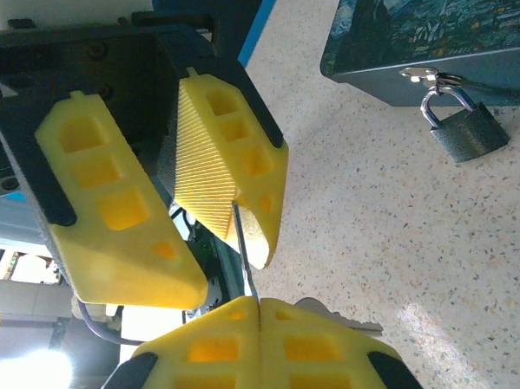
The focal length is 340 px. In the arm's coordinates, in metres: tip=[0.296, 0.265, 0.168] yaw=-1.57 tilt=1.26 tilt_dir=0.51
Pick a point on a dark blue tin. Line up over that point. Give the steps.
Dark blue tin: pixel (411, 21)
Where the gripper would land: (261, 314)
Gap right in the picture: about 0.031 m
Gap up in the picture: about 0.156 m
Picture right, in the arm's axes = (cos(yaw), sin(yaw)) = (cos(-1.57), sin(-1.57)) = (0.001, -1.000)
Picture up, in the arm's axes = (-sin(yaw), cos(yaw)) = (1.000, 0.001)
Move = gap right * picture right + gap up * picture up = 0.031 * (0.001, -1.000) + 0.156 * (1.000, 0.001) = (0.156, -0.031) m
Goal = tip + move = (0.296, 0.265) + (0.156, -0.031) = (0.452, 0.234) m
Length of the move = sqrt(0.156^2 + (-0.031)^2) = 0.159 m
Lined up before the move (within 0.02 m)? 0.159 >= 0.02, so no
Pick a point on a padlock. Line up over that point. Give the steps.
Padlock: pixel (465, 126)
Where the gripper would land: (261, 314)
Gap right in the picture: about 0.019 m
Gap up in the picture: about 0.112 m
Picture right, in the arm's axes = (cos(yaw), sin(yaw)) = (cos(-1.57), sin(-1.57)) = (0.001, -1.000)
Picture up, in the arm's axes = (-sin(yaw), cos(yaw)) = (1.000, 0.001)
Move = gap right * picture right + gap up * picture up = 0.019 * (0.001, -1.000) + 0.112 * (1.000, 0.001) = (0.112, -0.019) m
Goal = tip + move = (0.296, 0.265) + (0.112, -0.019) = (0.408, 0.246) m
Length of the move = sqrt(0.112^2 + (-0.019)^2) = 0.114 m
Lined up before the move (within 0.02 m)? 0.114 >= 0.02, so no
